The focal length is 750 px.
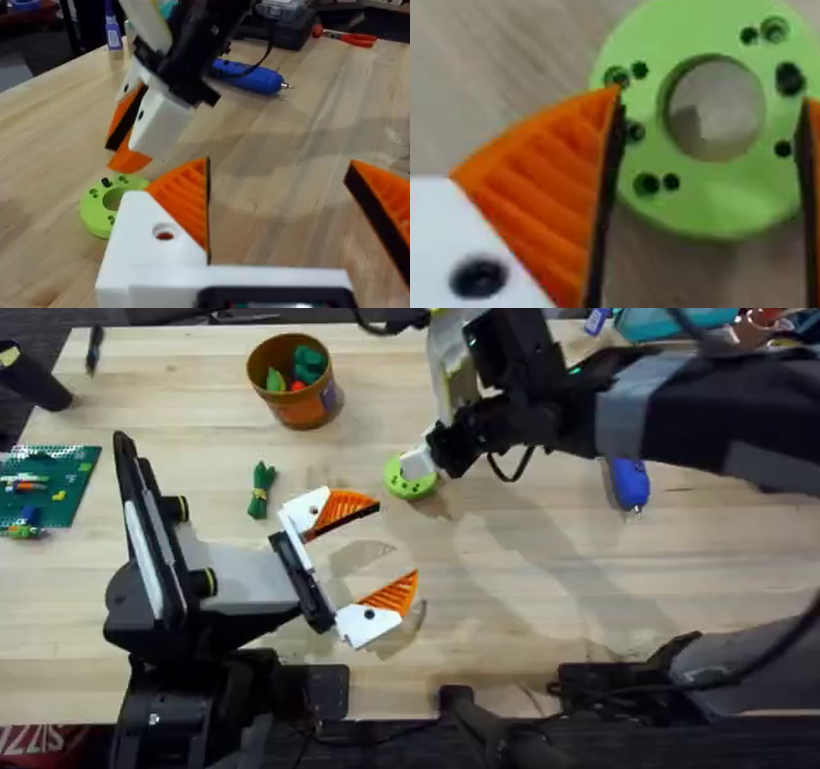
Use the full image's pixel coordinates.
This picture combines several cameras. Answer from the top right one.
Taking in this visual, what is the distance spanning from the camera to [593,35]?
0.287 meters

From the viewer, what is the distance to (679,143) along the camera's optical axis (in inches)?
10.79

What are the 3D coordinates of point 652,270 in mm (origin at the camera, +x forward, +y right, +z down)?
(277, 14, 42)

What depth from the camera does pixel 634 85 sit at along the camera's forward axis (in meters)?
0.262

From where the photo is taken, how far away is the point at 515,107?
0.292 meters

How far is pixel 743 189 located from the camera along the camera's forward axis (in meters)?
0.252

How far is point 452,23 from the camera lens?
29.9 centimetres

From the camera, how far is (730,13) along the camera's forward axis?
0.839 ft

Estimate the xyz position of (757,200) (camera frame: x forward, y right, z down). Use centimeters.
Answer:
(25.1, 4.8, 1.5)

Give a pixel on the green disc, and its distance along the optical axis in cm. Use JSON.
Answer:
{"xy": [716, 134], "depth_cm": 27.1}

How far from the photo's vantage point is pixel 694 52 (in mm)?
258
